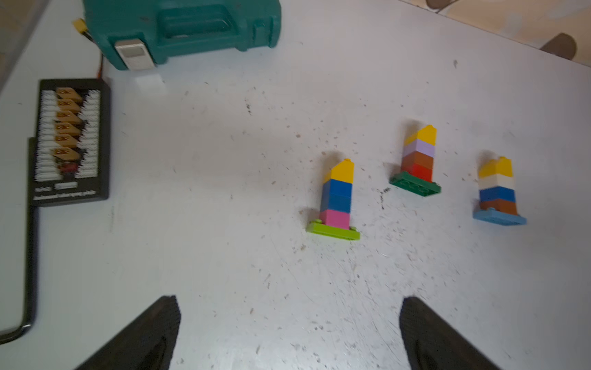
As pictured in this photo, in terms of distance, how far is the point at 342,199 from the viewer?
0.30 m

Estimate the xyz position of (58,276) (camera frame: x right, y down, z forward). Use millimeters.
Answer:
(-255, 92, 243)

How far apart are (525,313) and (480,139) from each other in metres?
0.26

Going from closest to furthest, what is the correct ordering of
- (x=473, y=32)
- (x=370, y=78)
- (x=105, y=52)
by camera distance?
(x=105, y=52) → (x=370, y=78) → (x=473, y=32)

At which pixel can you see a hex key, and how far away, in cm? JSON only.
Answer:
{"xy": [30, 258], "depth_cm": 24.0}

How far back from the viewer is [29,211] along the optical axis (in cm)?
24.6

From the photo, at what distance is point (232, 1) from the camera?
30.5 cm

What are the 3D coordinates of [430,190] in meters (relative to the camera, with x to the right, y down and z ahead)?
(0.197, 0.007, 0.341)

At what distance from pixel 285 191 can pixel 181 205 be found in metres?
0.13

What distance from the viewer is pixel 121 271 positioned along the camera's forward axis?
10.10 inches

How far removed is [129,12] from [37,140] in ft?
0.57

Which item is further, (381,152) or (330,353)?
(381,152)

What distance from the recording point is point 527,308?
362mm

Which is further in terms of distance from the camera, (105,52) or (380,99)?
(380,99)

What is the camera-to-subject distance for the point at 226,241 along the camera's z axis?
11.34 inches

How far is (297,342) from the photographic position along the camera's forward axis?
282 mm

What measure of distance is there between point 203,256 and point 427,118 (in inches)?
16.06

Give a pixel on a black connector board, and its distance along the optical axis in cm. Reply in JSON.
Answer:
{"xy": [67, 140], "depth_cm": 24.9}

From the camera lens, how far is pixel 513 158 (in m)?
0.42
